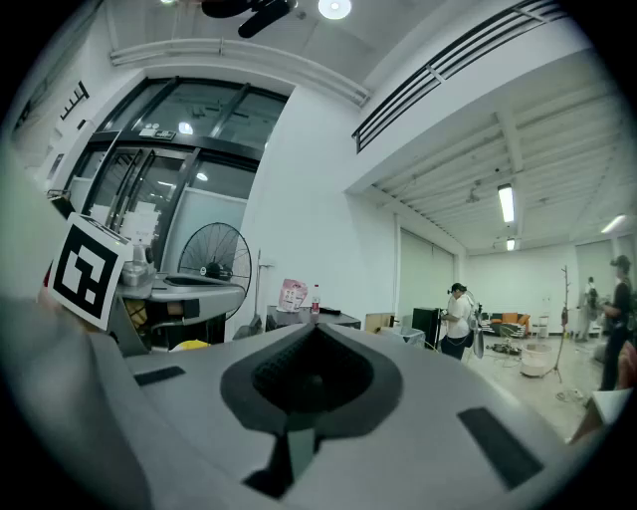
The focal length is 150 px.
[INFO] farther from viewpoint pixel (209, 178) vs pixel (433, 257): pixel (433, 257)
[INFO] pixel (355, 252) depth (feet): 6.6
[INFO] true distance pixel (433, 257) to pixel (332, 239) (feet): 10.6
